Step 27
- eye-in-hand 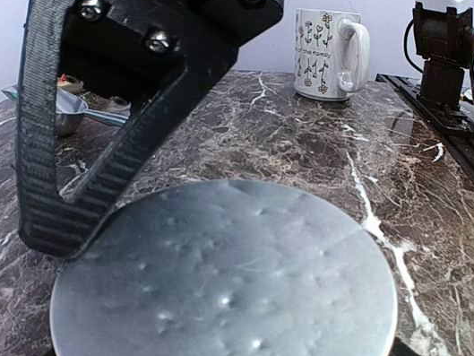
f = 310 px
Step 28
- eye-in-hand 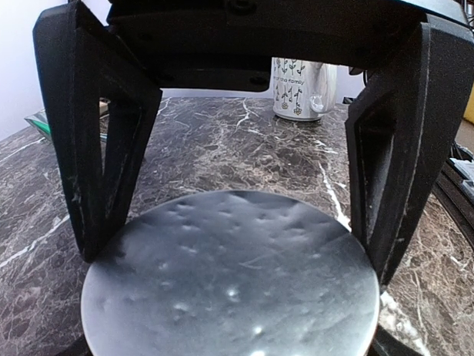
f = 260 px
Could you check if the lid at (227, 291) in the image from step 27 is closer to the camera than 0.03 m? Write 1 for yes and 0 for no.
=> 0
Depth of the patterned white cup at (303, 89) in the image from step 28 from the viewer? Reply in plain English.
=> The camera is 0.366 m from the patterned white cup at (303, 89) in the image from step 28.
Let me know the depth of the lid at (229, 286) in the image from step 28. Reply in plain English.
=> 0.061 m, roughly.
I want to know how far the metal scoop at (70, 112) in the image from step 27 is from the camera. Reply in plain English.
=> About 0.283 m from the camera.
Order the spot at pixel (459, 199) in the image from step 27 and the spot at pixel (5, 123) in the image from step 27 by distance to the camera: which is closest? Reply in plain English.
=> The spot at pixel (459, 199) in the image from step 27, it seems.
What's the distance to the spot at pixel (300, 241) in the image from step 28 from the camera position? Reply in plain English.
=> Estimated at 0.073 m.
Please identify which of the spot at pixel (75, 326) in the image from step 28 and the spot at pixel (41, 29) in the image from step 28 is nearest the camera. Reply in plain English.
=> The spot at pixel (41, 29) in the image from step 28.
